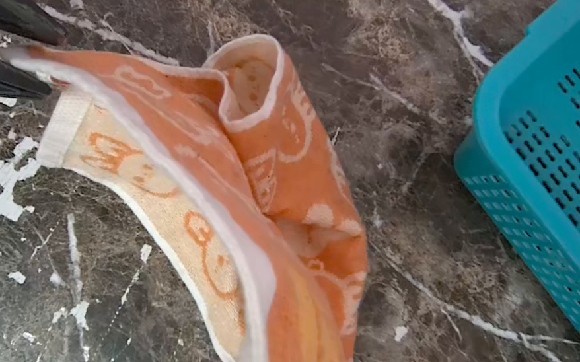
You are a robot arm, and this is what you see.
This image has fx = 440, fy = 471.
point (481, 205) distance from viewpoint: 341 millimetres
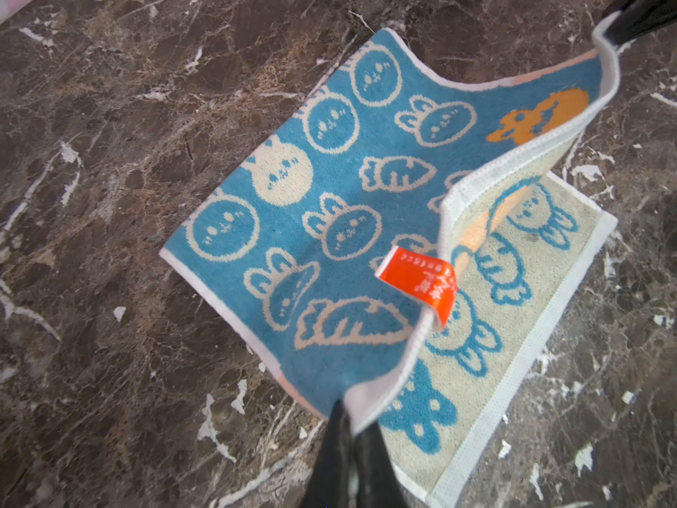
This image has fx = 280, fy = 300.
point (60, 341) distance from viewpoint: 218 millimetres
